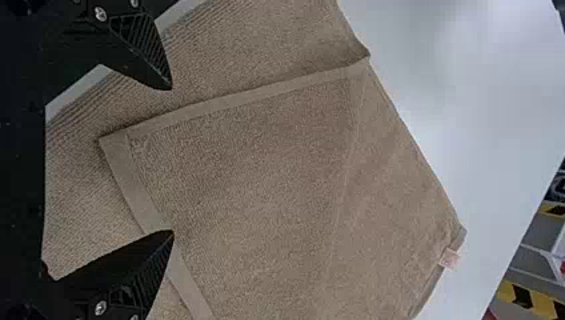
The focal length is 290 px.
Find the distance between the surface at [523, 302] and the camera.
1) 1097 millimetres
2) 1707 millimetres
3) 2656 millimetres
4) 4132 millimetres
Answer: 2
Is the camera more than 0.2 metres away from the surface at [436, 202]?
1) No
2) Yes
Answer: 2
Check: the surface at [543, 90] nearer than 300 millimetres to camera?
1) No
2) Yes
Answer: 1
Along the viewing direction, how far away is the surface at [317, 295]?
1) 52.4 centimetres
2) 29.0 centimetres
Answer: 2
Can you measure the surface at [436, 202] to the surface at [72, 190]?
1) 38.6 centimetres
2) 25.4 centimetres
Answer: 1
